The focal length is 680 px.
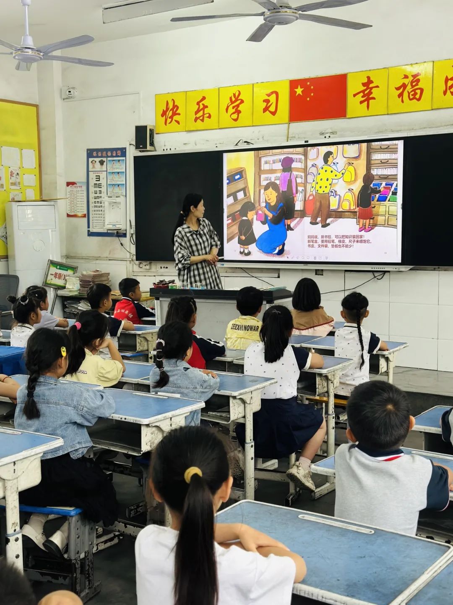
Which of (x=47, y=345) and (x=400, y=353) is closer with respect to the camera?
(x=47, y=345)

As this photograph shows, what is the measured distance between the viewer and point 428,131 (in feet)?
18.6

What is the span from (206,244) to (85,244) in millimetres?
3147

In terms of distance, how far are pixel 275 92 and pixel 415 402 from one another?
10.6ft

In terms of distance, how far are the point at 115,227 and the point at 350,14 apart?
336cm

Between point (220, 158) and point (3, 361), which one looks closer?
point (3, 361)

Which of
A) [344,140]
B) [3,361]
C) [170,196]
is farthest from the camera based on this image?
[170,196]

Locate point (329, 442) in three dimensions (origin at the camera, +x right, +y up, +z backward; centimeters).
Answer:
(56, -75, -364)

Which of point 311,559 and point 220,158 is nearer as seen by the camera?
point 311,559

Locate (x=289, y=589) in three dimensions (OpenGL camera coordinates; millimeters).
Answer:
(113, -517, -1223)

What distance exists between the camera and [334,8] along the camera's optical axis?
19.0 feet

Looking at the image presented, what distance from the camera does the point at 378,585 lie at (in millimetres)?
1258

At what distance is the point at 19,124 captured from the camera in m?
7.79

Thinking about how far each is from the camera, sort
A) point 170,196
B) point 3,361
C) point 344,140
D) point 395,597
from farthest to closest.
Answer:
point 170,196
point 344,140
point 3,361
point 395,597

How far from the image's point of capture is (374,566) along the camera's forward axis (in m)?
1.33

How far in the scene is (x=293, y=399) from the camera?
10.8 ft

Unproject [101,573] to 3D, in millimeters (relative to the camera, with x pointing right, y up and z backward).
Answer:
(-488, -1060, -2652)

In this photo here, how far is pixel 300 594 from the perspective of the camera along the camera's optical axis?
4.13 feet

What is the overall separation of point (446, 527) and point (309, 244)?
14.3 ft

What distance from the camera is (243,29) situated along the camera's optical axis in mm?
6648

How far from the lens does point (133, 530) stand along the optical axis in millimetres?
2750

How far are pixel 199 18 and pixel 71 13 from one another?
245cm

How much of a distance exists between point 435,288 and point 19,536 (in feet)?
15.0
